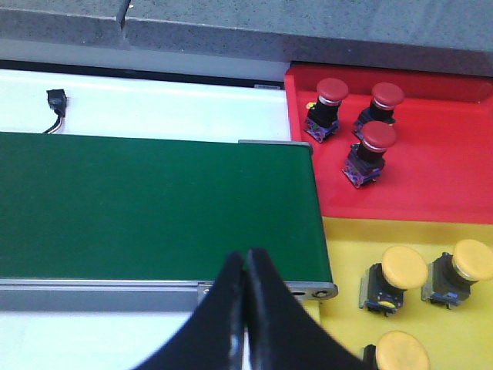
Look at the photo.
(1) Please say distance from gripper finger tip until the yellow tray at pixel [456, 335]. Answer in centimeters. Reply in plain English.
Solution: Measured at the fingertips, my distance to the yellow tray at pixel [456, 335] is 33.0 cm.
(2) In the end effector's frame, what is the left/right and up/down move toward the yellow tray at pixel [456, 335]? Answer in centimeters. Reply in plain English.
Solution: Aligning the claw with the yellow tray at pixel [456, 335] in the end effector's frame takes 19.3 cm to the right and 19.3 cm down.
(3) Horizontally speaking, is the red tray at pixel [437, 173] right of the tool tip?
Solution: yes
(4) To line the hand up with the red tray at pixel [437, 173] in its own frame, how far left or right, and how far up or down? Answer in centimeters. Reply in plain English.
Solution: To center the red tray at pixel [437, 173] on the tool axis, the gripper moves 23.5 cm to the right and 9.4 cm down.
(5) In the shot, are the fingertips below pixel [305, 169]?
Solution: Yes.
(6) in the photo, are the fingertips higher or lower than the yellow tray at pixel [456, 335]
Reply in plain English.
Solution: In the photo, the fingertips appear higher than the yellow tray at pixel [456, 335].
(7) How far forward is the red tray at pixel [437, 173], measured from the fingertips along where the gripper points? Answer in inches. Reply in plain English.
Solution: The red tray at pixel [437, 173] lies ahead of the gripper tips, along the gripper axis, by 13.8 in.
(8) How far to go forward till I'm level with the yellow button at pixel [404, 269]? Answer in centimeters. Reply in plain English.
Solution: Projected onto the approach axis, the distance from the fingertips to the yellow button at pixel [404, 269] comes to 16.6 cm.
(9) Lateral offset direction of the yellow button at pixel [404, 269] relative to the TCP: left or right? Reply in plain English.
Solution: The lateral correction needed for the yellow button at pixel [404, 269] is to the right.
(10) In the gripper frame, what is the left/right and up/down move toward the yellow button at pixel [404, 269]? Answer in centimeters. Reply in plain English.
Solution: The sideways and vertical offset from the gripper's axis to the yellow button at pixel [404, 269] is 12.6 cm to the right and 10.8 cm down.
